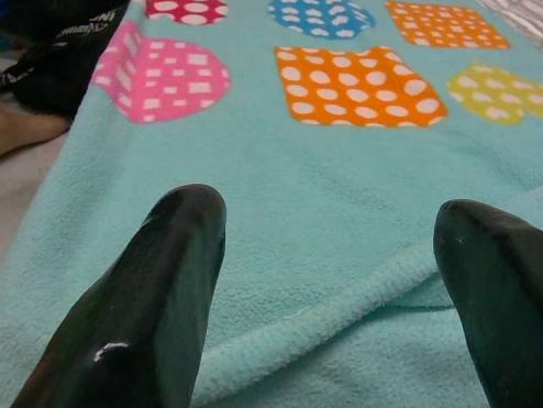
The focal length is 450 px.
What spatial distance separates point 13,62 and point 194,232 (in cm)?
121.1

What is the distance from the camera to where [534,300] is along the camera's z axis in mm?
63

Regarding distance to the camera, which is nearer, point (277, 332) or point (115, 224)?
point (277, 332)

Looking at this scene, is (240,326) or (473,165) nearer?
(240,326)

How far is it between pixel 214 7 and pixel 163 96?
0.199 meters

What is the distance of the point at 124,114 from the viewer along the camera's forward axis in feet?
1.091

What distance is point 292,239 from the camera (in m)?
0.257

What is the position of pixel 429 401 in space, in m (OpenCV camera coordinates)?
(0.075, 0.094, 0.211)

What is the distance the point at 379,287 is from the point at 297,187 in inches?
4.14

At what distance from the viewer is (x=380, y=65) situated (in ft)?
1.422

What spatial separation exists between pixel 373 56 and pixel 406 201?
0.221 meters

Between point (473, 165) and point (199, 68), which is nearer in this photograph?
point (473, 165)

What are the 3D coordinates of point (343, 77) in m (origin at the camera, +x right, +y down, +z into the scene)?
(0.069, -0.120, 0.416)

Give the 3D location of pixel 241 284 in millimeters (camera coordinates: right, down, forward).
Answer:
(-15, 40, 228)

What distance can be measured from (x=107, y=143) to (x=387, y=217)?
0.188 m

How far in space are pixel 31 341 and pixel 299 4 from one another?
0.477 meters

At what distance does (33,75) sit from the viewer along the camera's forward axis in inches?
37.57

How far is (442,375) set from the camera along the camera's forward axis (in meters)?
0.211

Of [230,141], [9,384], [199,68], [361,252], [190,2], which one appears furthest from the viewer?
[190,2]

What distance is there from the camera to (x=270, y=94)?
37.9 cm

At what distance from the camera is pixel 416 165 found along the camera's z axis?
0.320 m

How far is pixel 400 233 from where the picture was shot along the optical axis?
0.265m

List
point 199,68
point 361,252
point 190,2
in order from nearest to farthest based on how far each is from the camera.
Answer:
point 361,252 → point 199,68 → point 190,2
